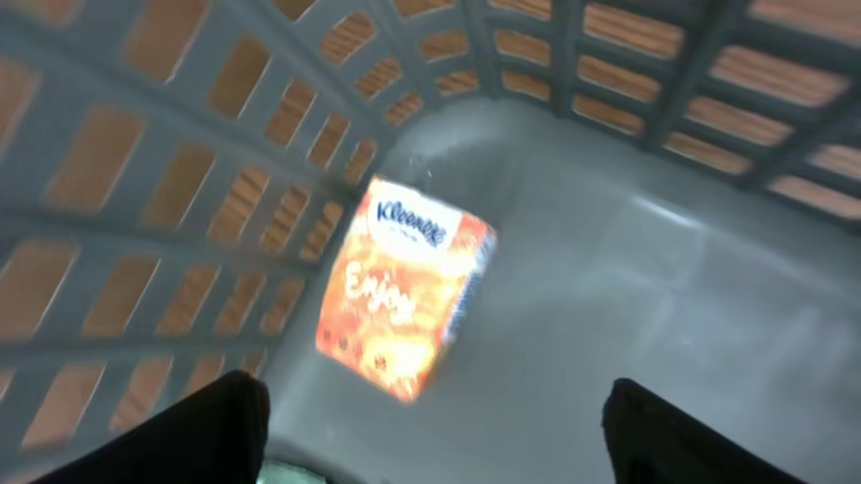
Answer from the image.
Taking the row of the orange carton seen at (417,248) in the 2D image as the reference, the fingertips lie below it.
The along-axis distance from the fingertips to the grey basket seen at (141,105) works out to 0.038 meters.
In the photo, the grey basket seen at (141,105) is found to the left of the gripper.
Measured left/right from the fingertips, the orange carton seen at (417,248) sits 0.005 meters to the left.
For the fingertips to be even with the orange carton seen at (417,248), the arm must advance 0.082 meters.
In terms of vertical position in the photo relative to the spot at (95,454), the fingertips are further up.
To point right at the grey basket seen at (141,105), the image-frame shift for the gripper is up.
